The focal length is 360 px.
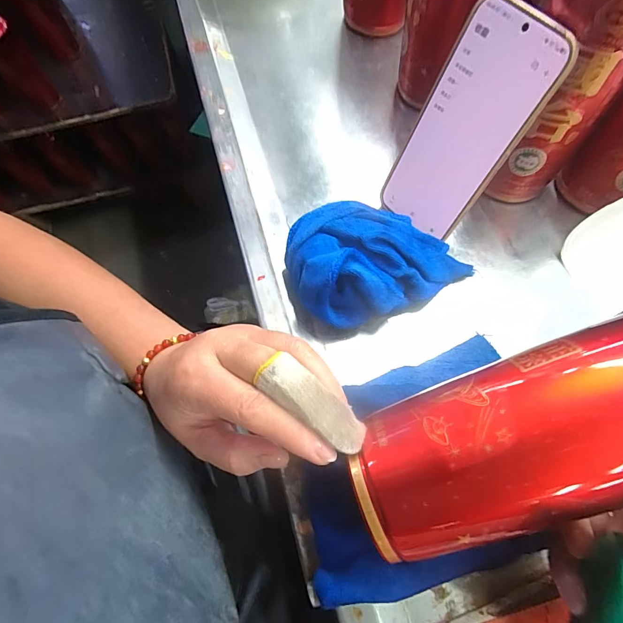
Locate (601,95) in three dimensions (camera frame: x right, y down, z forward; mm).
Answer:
(192, -140, 233)

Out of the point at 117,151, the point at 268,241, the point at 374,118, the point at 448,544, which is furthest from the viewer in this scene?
the point at 117,151

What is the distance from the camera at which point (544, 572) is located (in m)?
0.216

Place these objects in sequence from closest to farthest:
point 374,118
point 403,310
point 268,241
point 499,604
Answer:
point 499,604, point 403,310, point 268,241, point 374,118

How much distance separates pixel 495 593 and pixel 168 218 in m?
1.217

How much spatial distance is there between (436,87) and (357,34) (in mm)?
245

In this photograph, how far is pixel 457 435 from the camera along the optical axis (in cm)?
15.7

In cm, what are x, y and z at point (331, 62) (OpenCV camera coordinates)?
(2.8, -28.8, 45.0)

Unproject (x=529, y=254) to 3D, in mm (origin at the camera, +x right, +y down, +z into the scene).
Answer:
(199, -50, 315)

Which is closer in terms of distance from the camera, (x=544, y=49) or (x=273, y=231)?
(x=544, y=49)

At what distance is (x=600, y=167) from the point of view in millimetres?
289

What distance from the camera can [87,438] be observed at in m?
0.190

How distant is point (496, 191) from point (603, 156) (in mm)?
81

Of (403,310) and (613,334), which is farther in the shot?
(403,310)

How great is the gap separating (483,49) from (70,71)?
1128 mm

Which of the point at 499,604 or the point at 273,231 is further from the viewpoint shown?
the point at 273,231

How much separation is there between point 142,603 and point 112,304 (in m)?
0.195

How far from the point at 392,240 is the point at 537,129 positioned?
13.2 cm

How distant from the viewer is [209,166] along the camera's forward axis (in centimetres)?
108.5

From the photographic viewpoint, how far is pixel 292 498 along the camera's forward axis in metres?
0.234

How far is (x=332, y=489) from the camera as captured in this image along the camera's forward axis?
9.18 inches

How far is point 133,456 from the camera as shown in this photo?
20.5cm

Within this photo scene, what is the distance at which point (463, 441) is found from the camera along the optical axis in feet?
0.505
